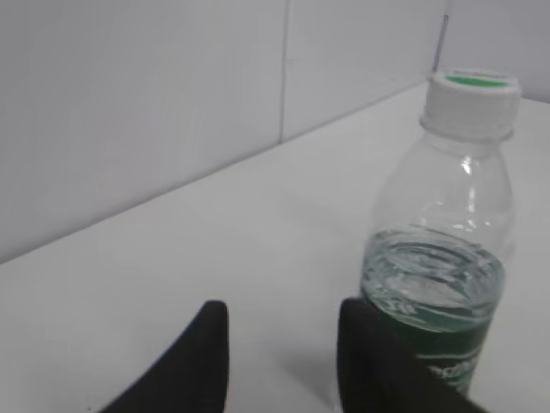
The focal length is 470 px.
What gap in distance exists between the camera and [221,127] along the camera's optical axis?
47.0cm

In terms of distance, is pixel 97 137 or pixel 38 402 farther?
pixel 97 137

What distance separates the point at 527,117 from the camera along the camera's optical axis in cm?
63.6

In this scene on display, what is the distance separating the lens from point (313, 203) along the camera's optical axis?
1.414ft

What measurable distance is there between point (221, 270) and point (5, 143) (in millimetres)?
170

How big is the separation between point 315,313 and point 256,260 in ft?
0.22

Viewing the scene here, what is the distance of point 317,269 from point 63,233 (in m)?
0.20

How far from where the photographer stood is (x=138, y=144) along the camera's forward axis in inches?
15.69

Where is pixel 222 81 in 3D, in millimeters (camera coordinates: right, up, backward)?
(-50, 120, -449)

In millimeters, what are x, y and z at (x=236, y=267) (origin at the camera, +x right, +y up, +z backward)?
(-28, -44, -343)

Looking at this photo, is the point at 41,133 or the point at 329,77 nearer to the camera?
the point at 41,133

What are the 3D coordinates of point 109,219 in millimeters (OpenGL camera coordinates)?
(-139, -11, -394)

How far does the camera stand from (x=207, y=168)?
475 millimetres

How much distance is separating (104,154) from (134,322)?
0.490 ft

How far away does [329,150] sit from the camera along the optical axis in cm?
53.4

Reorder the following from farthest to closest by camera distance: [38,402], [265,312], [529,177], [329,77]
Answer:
[329,77] > [529,177] > [265,312] > [38,402]

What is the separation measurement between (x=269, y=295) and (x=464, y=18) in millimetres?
647

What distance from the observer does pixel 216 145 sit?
0.47 meters

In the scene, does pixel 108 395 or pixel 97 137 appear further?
pixel 97 137

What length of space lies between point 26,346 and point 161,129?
8.15 inches

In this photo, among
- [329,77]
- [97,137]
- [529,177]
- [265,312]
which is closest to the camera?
[265,312]

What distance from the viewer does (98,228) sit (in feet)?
1.25

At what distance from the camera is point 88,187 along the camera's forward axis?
1.232 feet
